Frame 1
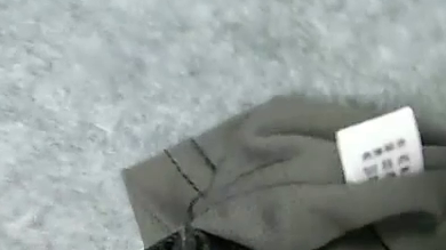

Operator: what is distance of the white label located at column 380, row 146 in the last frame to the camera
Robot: 0.121 meters
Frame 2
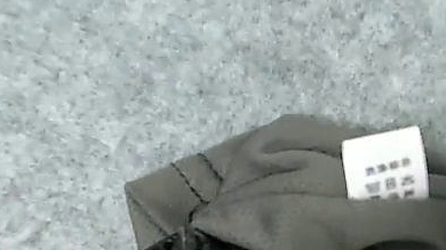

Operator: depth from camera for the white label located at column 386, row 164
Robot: 0.117 meters
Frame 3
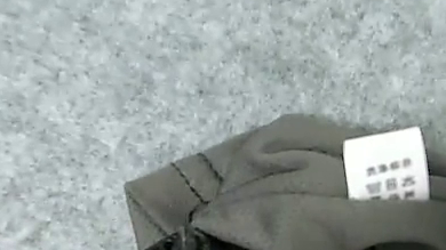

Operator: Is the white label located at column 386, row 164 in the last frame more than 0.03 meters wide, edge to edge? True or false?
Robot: false
